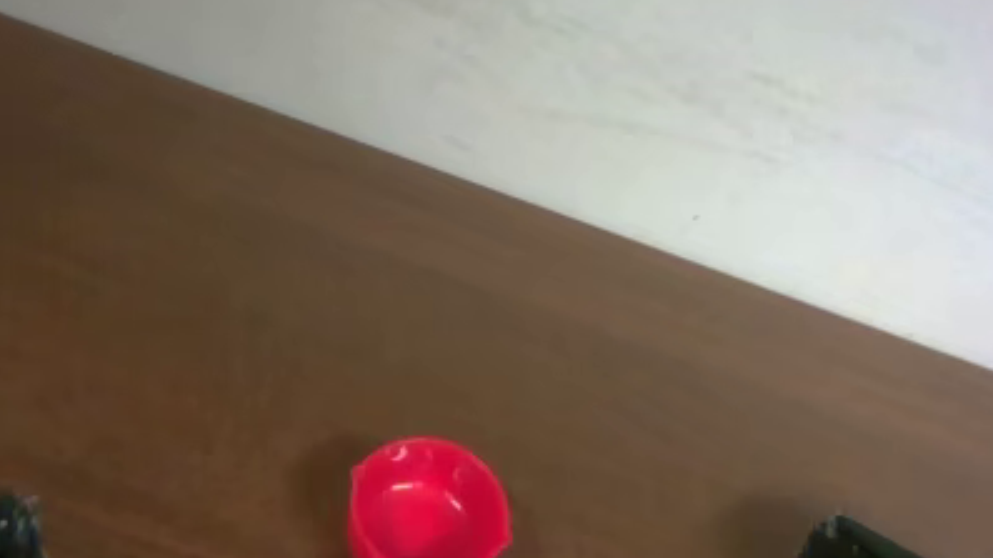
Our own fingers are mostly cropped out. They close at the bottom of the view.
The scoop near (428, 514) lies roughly 9 inches from the fingertips.
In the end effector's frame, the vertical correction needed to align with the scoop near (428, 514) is 6 inches down.
